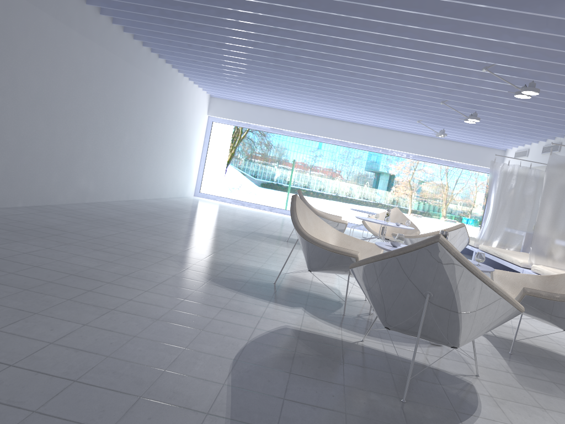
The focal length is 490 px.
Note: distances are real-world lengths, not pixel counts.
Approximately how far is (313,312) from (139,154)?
586 cm

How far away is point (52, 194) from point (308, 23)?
365 centimetres

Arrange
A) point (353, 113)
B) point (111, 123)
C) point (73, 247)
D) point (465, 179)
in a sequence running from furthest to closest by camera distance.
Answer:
point (465, 179) → point (353, 113) → point (111, 123) → point (73, 247)

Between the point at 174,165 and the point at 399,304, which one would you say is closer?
the point at 399,304

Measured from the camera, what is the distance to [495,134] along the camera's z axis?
947 centimetres

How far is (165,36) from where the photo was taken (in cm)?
685

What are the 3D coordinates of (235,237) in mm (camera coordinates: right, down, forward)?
(-598, 329, 6279)

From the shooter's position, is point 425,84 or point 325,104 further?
point 325,104

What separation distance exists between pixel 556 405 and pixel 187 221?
211 inches

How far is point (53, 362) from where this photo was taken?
1887 mm

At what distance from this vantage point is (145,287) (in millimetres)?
3162

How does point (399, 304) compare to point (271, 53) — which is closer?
point (399, 304)

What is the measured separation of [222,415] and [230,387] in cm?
24

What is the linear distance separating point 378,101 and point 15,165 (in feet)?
19.3

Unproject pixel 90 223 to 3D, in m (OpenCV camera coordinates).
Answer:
(-2.03, 0.13, 5.18)

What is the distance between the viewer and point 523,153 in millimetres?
9977

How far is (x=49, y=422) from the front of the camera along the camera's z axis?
149cm

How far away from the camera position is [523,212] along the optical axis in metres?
8.50

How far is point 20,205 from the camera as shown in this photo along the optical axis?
213 inches

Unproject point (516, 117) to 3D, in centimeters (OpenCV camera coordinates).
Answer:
(370, -150, 775)

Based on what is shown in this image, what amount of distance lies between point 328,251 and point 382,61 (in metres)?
3.36

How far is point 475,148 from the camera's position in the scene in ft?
36.8

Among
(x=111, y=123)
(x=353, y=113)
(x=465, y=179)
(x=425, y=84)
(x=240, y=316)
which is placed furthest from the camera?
(x=465, y=179)
